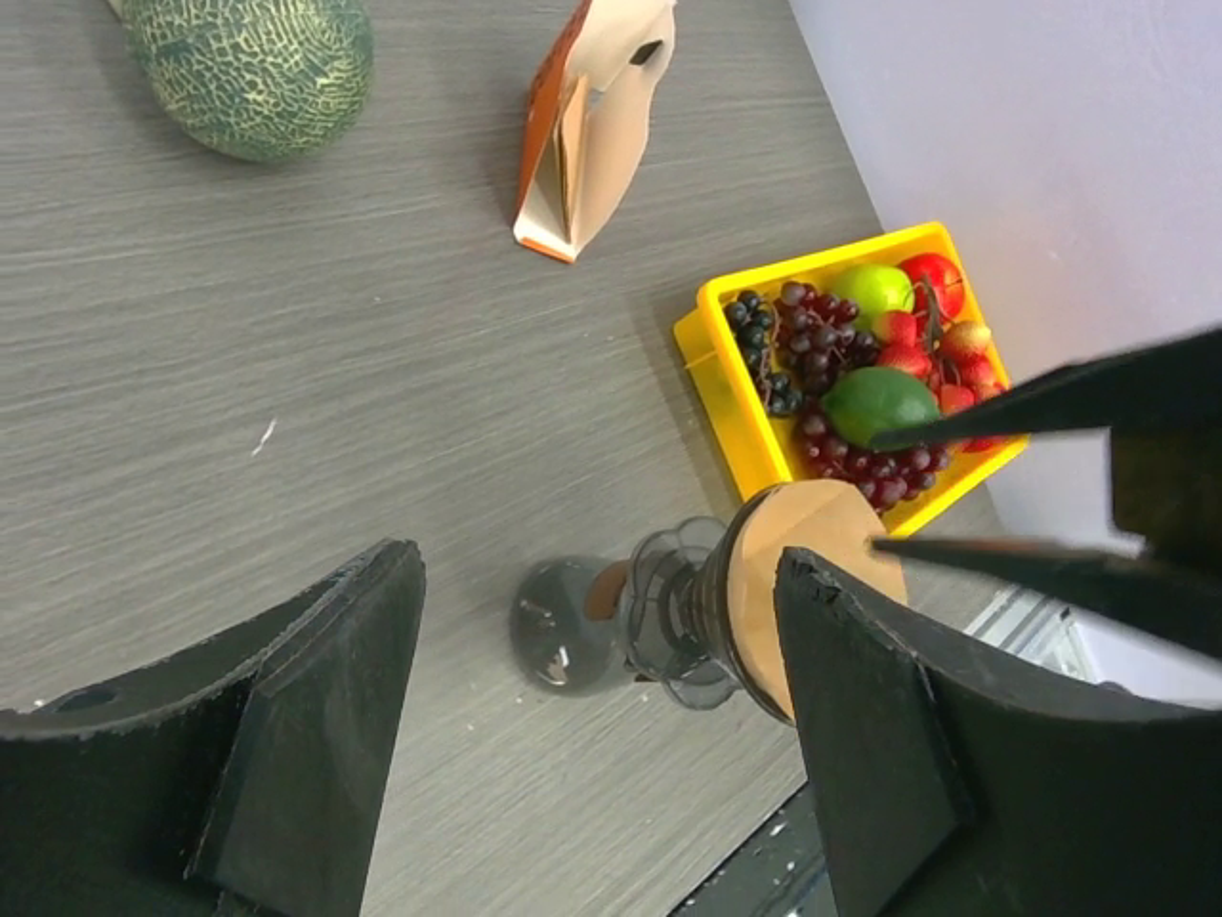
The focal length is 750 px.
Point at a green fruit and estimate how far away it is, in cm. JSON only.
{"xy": [875, 400], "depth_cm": 58.0}
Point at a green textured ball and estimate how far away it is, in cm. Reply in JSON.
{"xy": [264, 81], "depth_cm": 35.9}
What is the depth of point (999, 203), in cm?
75.3
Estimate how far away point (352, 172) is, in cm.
47.7
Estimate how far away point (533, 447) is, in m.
0.507
